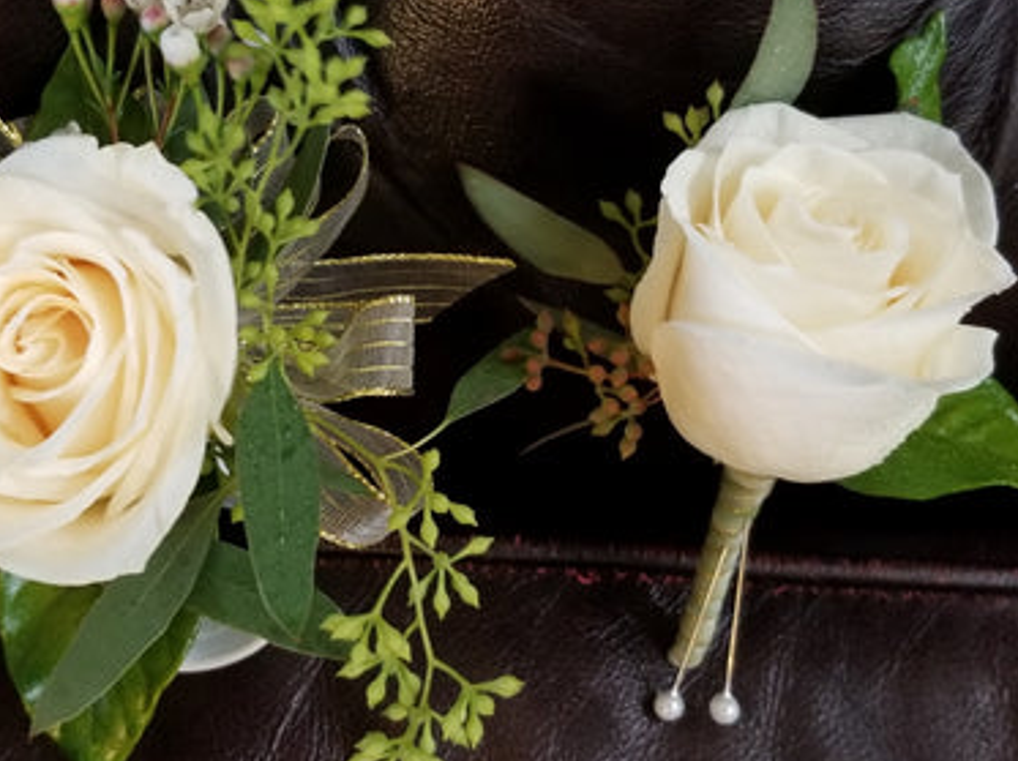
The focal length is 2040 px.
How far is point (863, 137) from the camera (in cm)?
30.9
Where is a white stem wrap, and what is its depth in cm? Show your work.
Position in the image: (719, 563)
Edge pixels: (683, 666), (749, 473)
Size in pixels = √((749 - 683)² + (666 - 473)²) = 204 px
Real size ≈ 3.5 cm
Distance = focal length · real size / size in pixels = 2040 · 3.5 / 204 = 35.0 cm
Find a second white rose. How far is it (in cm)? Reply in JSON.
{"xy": [17, 361], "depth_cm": 27.3}
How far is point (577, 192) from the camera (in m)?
0.36
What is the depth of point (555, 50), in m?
0.34
